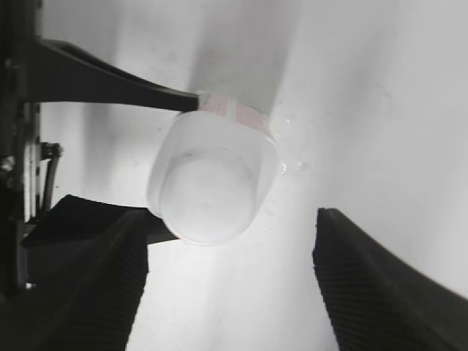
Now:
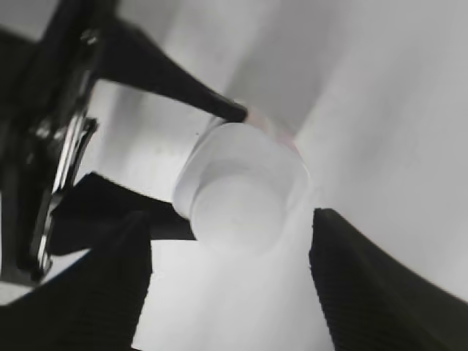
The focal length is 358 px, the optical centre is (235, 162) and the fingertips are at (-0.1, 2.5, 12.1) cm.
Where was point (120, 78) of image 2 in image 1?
[59, 98]
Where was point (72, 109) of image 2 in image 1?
[16, 139]
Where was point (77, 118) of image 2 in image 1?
[30, 146]
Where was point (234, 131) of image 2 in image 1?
[191, 120]
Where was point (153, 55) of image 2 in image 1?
[84, 66]
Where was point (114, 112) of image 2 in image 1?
[84, 131]
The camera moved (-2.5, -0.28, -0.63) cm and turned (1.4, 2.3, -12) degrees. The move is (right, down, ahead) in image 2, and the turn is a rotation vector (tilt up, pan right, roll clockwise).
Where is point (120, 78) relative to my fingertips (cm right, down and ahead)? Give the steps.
Match in image 1: (59, 98)
Lens distortion: small
Without the rotation = (59, 98) rotated by (-1.4, -2.3, 12) degrees = (59, 69)
Disparity in x = 59 - 120 = -61 px
Pixels from centre = 59 - 235 = -176 px
Depth = (focal length · move right - pixels from centre · move ahead) / disparity = (358 · (-2.5) - (-176) · (-0.63)) / (-61) = (-895 - 110.88) / (-61) = -1005.88 / (-61) = 16.5 cm
Right of the camera = (x - centre x) · depth / focal length = (120 - 235) · 16.5 / 358 = -5.3 cm
Down from the camera = (y - centre y) · depth / focal length = (78 - 162) · 16.5 / 358 = -3.9 cm
Offset = (right, down, depth) - fingertips = (-5.3, -3.9, 16.5) - (-0.1, 2.5, 12.1) = (-5.2, -6.4, 4.4) cm
Between the fingers? no
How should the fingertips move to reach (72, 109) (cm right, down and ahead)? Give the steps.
Match in image 1: (16, 139)
Lens distortion: small
Without the rotation = (16, 139) rotated by (-1.4, -2.3, 12) degrees = (5, 100)
Disparity in x = 5 - 72 = -67 px
Pixels from centre = 5 - 235 = -230 px
Depth = (focal length · move right - pixels from centre · move ahead) / disparity = (358 · (-2.5) - (-230) · (-0.63)) / (-67) = (-895 - 144.9) / (-67) = -1039.9 / (-67) = 15.5 cm
Right of the camera = (x - centre x) · depth / focal length = (72 - 235) · 15.5 / 358 = -7.1 cm
Down from the camera = (y - centre y) · depth / focal length = (109 - 162) · 15.5 / 358 = -2.3 cm
Offset = (right, down, depth) - fingertips = (-7.1, -2.3, 15.5) - (-0.1, 2.5, 12.1) = (-7.0, -4.8, 3.4) cm
Between the fingers? no
